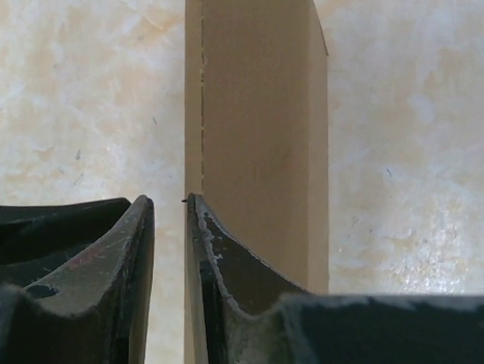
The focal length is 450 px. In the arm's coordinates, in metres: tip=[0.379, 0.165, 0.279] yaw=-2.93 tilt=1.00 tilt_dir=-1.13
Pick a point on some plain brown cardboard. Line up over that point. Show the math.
Plain brown cardboard: at (250, 70)
Going straight down, the gripper lands at: (274, 191)
Offset right in the picture ≈ 0.017 m (measured parallel to the ground, though from here the point appears left of the landing spot)
Offset up in the picture ≈ 0.058 m
Picture right, in the arm's axes = (cos(yaw), sin(yaw)) = (cos(-2.93), sin(-2.93)) = (-0.978, -0.210)
Picture up, in the arm's axes = (-sin(yaw), cos(yaw)) = (0.210, -0.978)
Move = offset right × picture right + offset up × picture up = 0.017 × (-0.978, -0.210) + 0.058 × (0.210, -0.978) = (-0.004, -0.060) m
New position = tip + move = (0.379, 0.165) + (-0.004, -0.060) = (0.375, 0.105) m
Length of the move = √((-0.004)² + (-0.060)²) = 0.060 m
Already lined up (within 0.02 m)? 0.060 ≥ 0.02, so no
